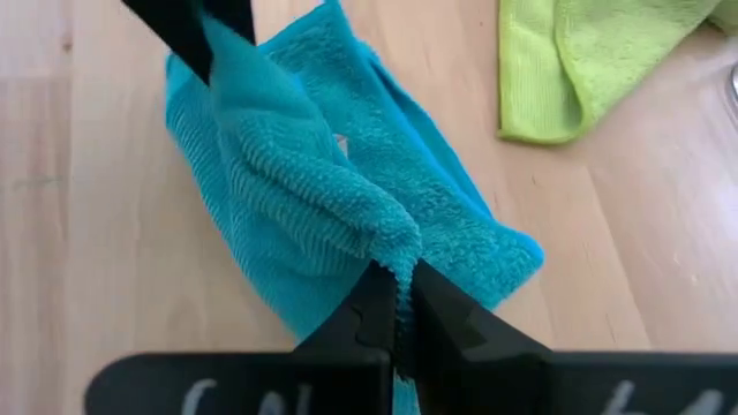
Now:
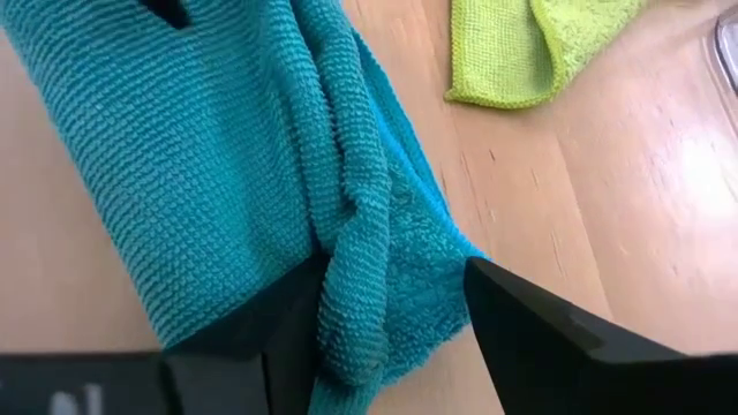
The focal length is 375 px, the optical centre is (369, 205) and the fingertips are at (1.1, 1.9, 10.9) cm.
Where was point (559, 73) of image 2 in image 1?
[586, 116]
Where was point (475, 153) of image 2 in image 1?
[520, 178]
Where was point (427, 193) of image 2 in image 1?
[474, 205]
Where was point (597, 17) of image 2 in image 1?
[619, 72]
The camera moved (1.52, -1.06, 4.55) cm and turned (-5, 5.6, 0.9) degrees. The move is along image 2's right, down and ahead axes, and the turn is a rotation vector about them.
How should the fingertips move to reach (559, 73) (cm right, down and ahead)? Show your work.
Match in image 1: (586, 116)
Lens distortion: small
Corrected for the turn = (586, 116) rotated by (5, -5.6, -0.9) degrees = (543, 83)
Parallax in x = 543 - 559 = -16 px
Pixels from centre = 543 - 369 = 174 px
Depth = (focal length · move right - pixels from centre · move ahead) / parallax = (375 · 1.52 - 174 · 4.55) / (-16) = (570 - 791.7) / (-16) = -221.7 / (-16) = 13.9 cm
Right of the camera = (x - centre x) · depth / focal length = (559 - 369) · 13.9 / 375 = 7.0 cm
Down from the camera = (y - centre y) · depth / focal length = (73 - 205) · 13.9 / 375 = -4.9 cm
Offset = (right, down, depth) - fingertips = (7.0, -4.9, 13.9) - (1.1, 1.9, 10.9) = (5.9, -6.8, 3.0) cm
Between the fingers? no
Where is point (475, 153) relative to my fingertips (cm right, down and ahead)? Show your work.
Match in image 1: (520, 178)
Lens distortion: small
Corrected for the turn = (520, 178) rotated by (5, -5.6, -0.9) degrees = (479, 144)
Parallax in y = 144 - 153 = -9 px, too small to triangulate
Depth ≈ 13.9 cm
Right of the camera = (x - centre x) · depth / focal length = (475 - 369) · 13.9 / 375 = 3.9 cm
Down from the camera = (y - centre y) · depth / focal length = (153 - 205) · 13.9 / 375 = -1.9 cm
Offset = (right, down, depth) - fingertips = (3.9, -1.9, 13.9) - (1.1, 1.9, 10.9) = (2.8, -3.8, 3.0) cm
Between the fingers? no
